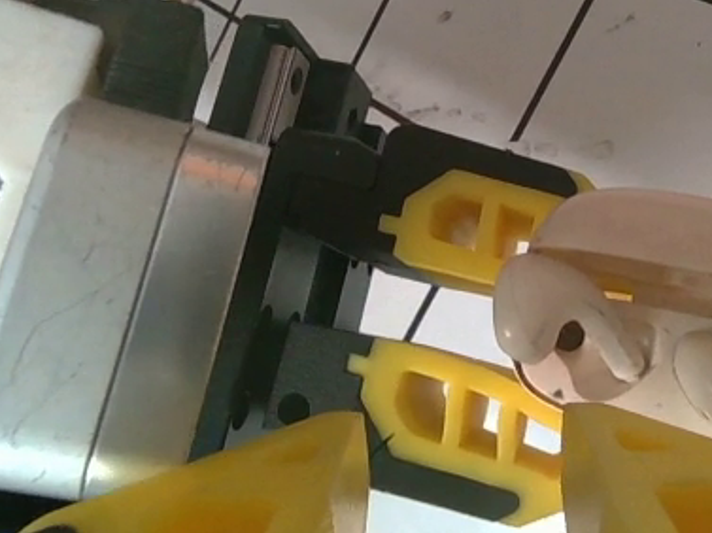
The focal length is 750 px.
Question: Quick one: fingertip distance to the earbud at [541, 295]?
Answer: 0.037 metres

